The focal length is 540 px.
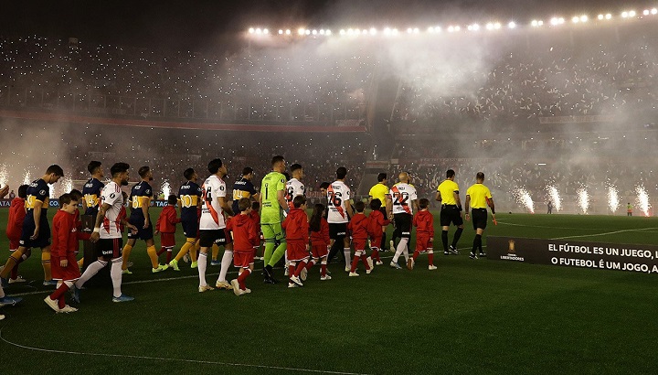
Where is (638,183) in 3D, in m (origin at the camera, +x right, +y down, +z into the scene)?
(26.39, -0.35, 46.31)

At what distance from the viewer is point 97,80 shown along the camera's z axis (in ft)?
171

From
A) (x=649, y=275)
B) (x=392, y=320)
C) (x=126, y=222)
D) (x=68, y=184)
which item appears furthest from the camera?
(x=68, y=184)

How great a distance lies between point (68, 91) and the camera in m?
50.1

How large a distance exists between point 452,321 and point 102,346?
4063 mm

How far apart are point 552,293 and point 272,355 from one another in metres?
5.41

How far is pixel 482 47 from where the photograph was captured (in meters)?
53.0

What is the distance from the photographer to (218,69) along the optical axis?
56781 mm

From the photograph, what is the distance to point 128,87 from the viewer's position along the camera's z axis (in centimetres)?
5334

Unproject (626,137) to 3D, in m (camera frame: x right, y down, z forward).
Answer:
(27.14, -4.54, 49.53)

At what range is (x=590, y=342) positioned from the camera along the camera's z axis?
5.80m

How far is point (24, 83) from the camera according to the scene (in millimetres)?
48406

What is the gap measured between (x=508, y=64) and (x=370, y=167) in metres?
17.0

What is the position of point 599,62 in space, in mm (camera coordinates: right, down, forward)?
(25391, -11689, 50875)

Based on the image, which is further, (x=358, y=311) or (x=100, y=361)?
(x=358, y=311)

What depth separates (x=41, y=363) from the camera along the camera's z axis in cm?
506

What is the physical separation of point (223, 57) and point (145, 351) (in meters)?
54.0

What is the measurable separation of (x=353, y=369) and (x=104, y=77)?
53746mm

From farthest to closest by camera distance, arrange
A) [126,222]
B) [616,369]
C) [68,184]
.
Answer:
[68,184] → [126,222] → [616,369]

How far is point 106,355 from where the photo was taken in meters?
5.31

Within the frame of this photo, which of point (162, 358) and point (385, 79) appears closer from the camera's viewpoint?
point (162, 358)

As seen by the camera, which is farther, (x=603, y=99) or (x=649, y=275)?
(x=603, y=99)

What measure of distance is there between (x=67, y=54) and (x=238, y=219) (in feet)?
162
